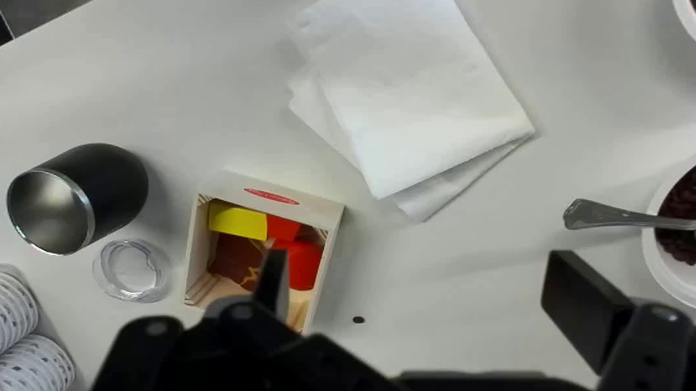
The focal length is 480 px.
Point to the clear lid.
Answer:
(132,270)

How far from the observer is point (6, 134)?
1.648ft

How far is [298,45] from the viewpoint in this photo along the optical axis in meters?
0.426

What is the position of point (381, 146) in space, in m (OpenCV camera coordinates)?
(0.029, -0.043, 0.425)

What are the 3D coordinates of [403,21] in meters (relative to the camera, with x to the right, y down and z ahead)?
(0.046, -0.145, 0.408)

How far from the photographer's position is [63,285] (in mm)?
561

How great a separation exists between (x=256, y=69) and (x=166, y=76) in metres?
0.091

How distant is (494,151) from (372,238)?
14.3 cm

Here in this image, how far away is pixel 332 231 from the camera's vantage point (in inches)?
16.46

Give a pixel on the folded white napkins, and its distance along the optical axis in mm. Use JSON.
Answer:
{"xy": [411, 94], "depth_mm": 419}

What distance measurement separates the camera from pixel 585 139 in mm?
427

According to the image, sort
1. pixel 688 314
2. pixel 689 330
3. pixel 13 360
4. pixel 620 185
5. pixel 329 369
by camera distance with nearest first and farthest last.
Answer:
pixel 329 369 → pixel 689 330 → pixel 620 185 → pixel 688 314 → pixel 13 360

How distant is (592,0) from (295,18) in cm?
23.9

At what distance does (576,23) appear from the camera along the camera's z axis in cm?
39.8

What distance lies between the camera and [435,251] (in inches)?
18.90

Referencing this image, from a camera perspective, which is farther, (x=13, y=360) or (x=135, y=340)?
(x=13, y=360)

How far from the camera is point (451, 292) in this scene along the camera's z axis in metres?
0.493

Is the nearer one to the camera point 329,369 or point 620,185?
point 329,369

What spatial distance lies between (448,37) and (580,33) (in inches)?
4.07
